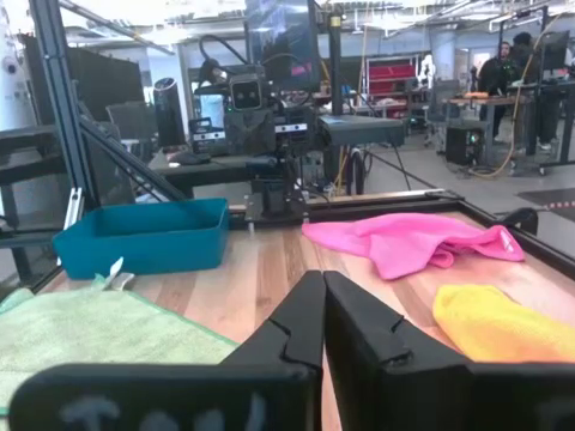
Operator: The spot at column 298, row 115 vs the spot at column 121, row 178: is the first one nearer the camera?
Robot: yes
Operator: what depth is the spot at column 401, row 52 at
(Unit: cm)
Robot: 447
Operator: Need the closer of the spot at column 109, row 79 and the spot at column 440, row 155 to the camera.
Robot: spot at column 109, row 79
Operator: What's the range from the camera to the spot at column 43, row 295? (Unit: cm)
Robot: 52
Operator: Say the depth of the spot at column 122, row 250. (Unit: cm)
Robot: 57
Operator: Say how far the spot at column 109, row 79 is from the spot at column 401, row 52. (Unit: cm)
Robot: 316
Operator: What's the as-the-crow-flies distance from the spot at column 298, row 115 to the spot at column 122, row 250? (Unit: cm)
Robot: 33
